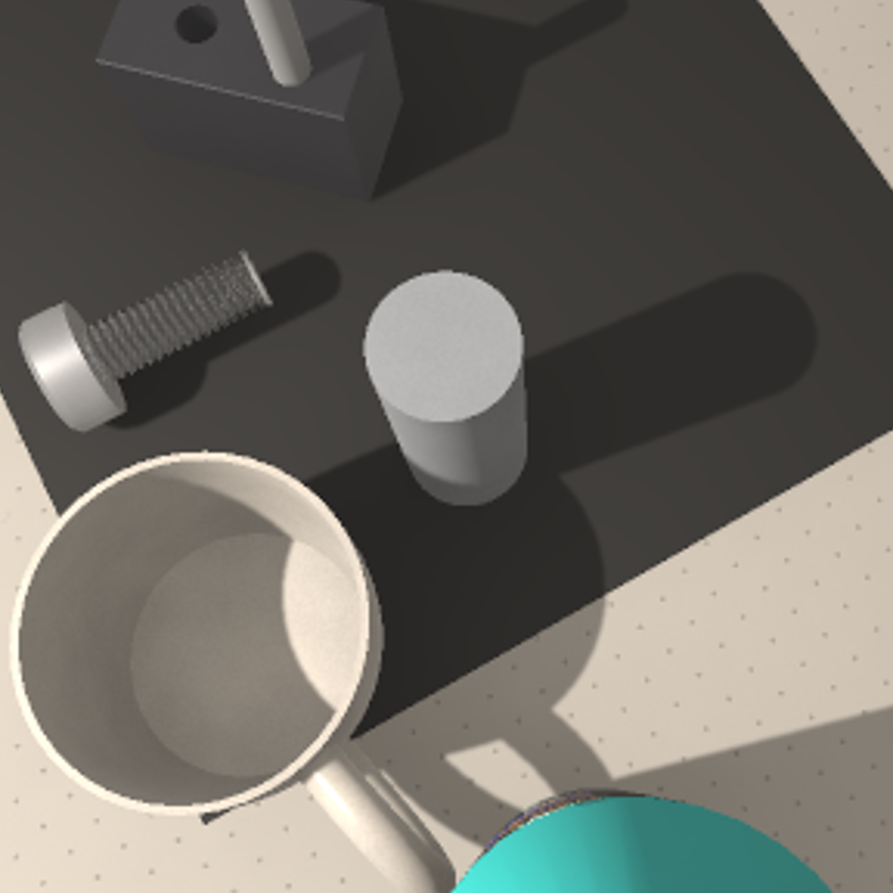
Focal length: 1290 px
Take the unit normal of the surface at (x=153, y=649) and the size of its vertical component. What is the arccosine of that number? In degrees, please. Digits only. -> 0
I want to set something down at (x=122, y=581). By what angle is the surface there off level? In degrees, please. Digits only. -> 81
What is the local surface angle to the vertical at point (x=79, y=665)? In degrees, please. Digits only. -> 6
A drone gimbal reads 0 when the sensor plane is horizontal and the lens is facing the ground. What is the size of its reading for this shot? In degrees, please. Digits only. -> 15
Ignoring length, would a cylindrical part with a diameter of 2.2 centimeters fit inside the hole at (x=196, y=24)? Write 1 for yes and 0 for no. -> 0
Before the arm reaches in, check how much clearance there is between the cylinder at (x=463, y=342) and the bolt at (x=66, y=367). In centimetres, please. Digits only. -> 4.3
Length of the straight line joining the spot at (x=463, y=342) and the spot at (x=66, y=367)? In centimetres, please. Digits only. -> 10.9
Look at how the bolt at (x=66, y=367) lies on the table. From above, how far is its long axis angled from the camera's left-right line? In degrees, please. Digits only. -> 27
